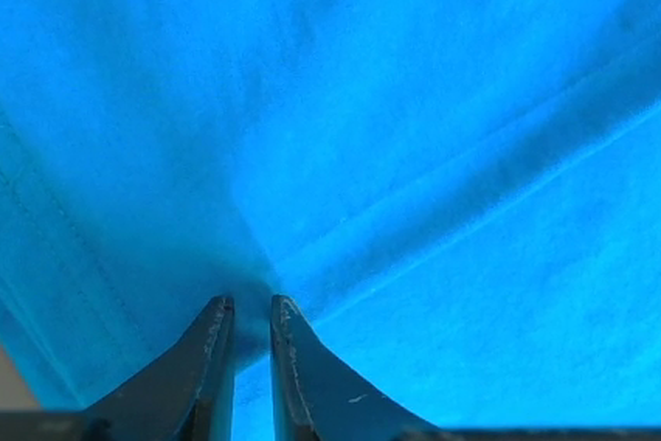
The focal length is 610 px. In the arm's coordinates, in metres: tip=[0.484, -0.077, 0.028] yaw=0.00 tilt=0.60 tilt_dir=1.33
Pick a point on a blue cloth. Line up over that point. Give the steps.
Blue cloth: pixel (413, 97)
Where the gripper would land: (248, 305)
Offset right in the image ≈ 0.039 m
Offset up in the image ≈ 0.051 m
Image right, in the arm's axes = (cos(yaw), sin(yaw)) = (cos(0.00), sin(0.00)) = (1.000, 0.000)
Image up, in the arm's axes = (-sin(yaw), cos(yaw)) = (0.000, 1.000)
Move = offset right × image right + offset up × image up = 0.039 × (1.000, 0.000) + 0.051 × (0.000, 1.000) = (0.039, 0.051) m
Target = tip + move = (0.484, -0.077) + (0.039, 0.051) = (0.523, -0.026) m
Distance to move = √(0.039² + 0.051²) = 0.064 m
Lined up to begin with (within 0.02 m)? 0.064 ≥ 0.02, so no
